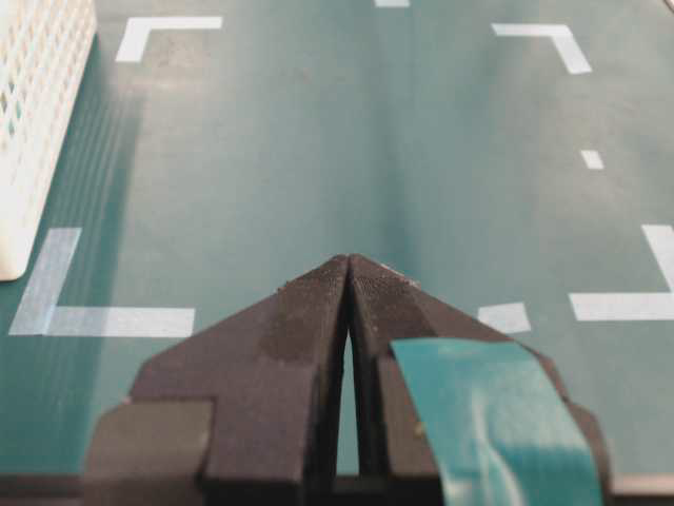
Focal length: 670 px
[request] Can you see whether the spot at (297, 306) or the spot at (174, 73) is farther from the camera?
[reply] the spot at (174, 73)
[request] From the spot at (455, 175), how far is the spot at (47, 230)? Round it.
[reply] roughly 24 cm
[request] I wonder if the spot at (455, 175) is further away from the camera than the spot at (635, 338). (Y/N)
[reply] Y
[request] From where this photo was taken, how far away is the spot at (47, 230)? Round it.
[reply] roughly 37 cm
[request] Please compute the straight-line distance between the spot at (217, 198) and the spot at (126, 147). Round it.
[reply] roughly 8 cm
[request] How much distance lies between the spot at (635, 338) and the spot at (174, 73), point to point? Round it.
[reply] roughly 34 cm
